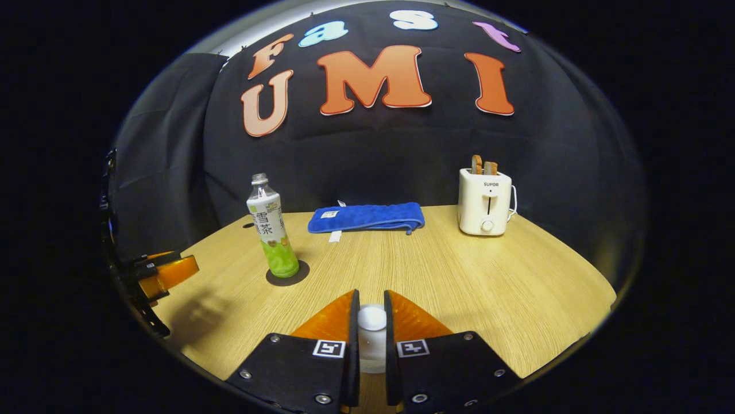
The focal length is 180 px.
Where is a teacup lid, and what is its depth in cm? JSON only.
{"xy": [371, 319], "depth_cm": 10.9}
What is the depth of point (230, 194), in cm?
74.7
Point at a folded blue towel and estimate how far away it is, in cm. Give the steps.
Location: (367, 217)
Edge pixels: (308, 224), (423, 213)
Span in pixels = √((423 - 308)² + (224 - 213)²) = 116 px
Actual span ≈ 37.5 cm
Distance = focal length · actual span / span in pixels = 180 · 37.5 / 116 = 58.2 cm
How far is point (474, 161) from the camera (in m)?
0.487
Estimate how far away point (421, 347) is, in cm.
6.4
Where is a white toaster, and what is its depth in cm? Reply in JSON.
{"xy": [484, 194], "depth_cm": 38.2}
